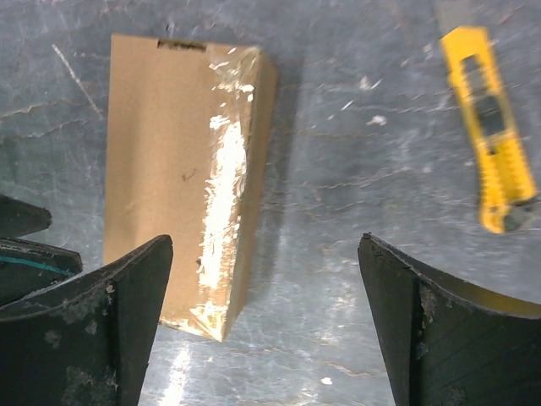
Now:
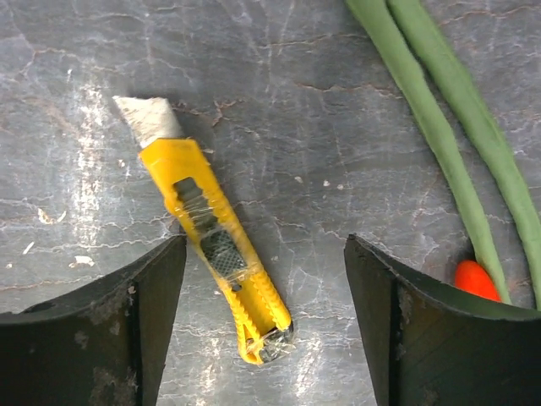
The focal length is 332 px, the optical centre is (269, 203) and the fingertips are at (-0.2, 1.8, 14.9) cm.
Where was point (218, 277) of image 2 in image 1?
[480, 139]
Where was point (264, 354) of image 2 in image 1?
[508, 220]
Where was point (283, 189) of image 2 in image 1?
out of view
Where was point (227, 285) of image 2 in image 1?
[485, 146]
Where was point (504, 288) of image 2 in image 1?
out of view
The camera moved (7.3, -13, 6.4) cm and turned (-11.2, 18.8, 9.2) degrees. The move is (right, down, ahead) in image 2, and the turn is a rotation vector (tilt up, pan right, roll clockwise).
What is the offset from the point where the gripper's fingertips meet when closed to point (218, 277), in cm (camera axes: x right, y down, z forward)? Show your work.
In image 1: (480, 139)
Lens distortion: small
With the camera's turn undone = (480, 139) rotated by (11.2, -18.8, -9.2) degrees = (341, 58)
Shift in y = 58 - 277 = -219 px
Pixels from centre = 58 - 203 = -145 px
Depth = (focal length * move down - pixels from centre * move ahead) / shift = (332 * (-13) - (-145) * 6.4) / (-219) = (-4316 - (-928)) / (-219) = -3388 / (-219) = 15.5 cm
Right of the camera = (x - centre x) * depth / focal length = (218 - 269) * 15.5 / 332 = -2.4 cm
Down from the camera = (y - centre y) * depth / focal length = (277 - 203) * 15.5 / 332 = 3.5 cm
From the fingertips = (right, down, depth) - fingertips = (-2.4, 3.5, 15.5) - (-0.2, 1.8, 14.9) = (-2.2, 1.7, 0.6) cm
Would the fingertips close on that exact spot? maybe
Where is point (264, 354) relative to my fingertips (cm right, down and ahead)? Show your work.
In image 1: (508, 220)
Lens distortion: small
With the camera's turn undone = (508, 220) rotated by (11.2, -18.8, -9.2) degrees = (368, 131)
Shift in y = 131 - 354 = -223 px
Pixels from centre = 131 - 203 = -72 px
Depth = (focal length * move down - pixels from centre * move ahead) / shift = (332 * (-13) - (-72) * 6.4) / (-223) = (-4316 - (-460.8)) / (-223) = -3855.2 / (-223) = 17.3 cm
Right of the camera = (x - centre x) * depth / focal length = (264 - 269) * 17.3 / 332 = -0.3 cm
Down from the camera = (y - centre y) * depth / focal length = (354 - 203) * 17.3 / 332 = 7.9 cm
From the fingertips = (right, down, depth) - fingertips = (-0.3, 7.9, 17.3) - (-0.2, 1.8, 14.9) = (-0.1, 6.1, 2.4) cm
Would the fingertips close on that exact spot? no
